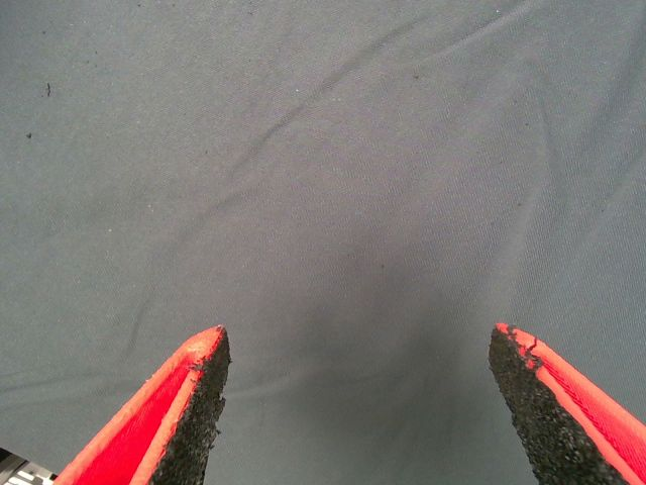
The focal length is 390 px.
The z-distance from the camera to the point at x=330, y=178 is 19.2cm.
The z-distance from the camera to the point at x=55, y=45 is 17.5cm.
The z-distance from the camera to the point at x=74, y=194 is 18.7cm.
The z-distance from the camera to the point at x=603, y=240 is 20.3cm.
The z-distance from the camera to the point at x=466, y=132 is 19.1cm.
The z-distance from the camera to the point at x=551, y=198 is 19.8cm.
